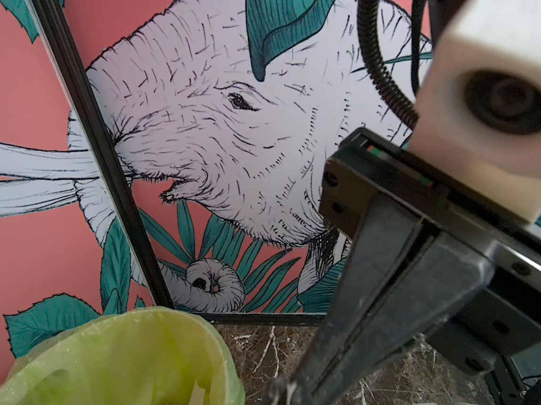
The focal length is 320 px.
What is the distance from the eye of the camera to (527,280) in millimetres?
106

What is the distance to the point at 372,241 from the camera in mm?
111

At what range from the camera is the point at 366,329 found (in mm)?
100

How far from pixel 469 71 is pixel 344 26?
0.50m

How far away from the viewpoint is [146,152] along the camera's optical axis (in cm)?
69.4

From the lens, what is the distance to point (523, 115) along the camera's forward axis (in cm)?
7.0

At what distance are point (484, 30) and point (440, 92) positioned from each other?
0.059 ft

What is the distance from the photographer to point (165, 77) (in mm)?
612

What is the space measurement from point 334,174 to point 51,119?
2.150 feet

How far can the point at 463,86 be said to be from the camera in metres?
0.07

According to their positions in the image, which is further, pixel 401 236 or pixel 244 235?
pixel 244 235

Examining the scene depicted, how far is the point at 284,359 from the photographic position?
65.5cm

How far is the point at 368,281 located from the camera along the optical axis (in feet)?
0.35

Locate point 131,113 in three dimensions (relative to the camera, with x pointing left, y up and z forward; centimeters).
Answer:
(28.1, 17.0, 66.1)

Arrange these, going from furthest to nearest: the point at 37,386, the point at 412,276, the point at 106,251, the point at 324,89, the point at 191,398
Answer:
the point at 106,251
the point at 324,89
the point at 191,398
the point at 37,386
the point at 412,276

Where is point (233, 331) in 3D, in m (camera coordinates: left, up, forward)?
(0.087, -0.286, 0.745)

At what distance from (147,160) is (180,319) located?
0.41 metres

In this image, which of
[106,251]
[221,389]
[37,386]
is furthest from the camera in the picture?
[106,251]

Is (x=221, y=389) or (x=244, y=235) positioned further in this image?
(x=244, y=235)

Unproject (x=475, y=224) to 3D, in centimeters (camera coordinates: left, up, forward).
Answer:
(-7.3, -0.7, 11.0)

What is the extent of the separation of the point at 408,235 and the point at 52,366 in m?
0.44

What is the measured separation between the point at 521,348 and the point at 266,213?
0.59m
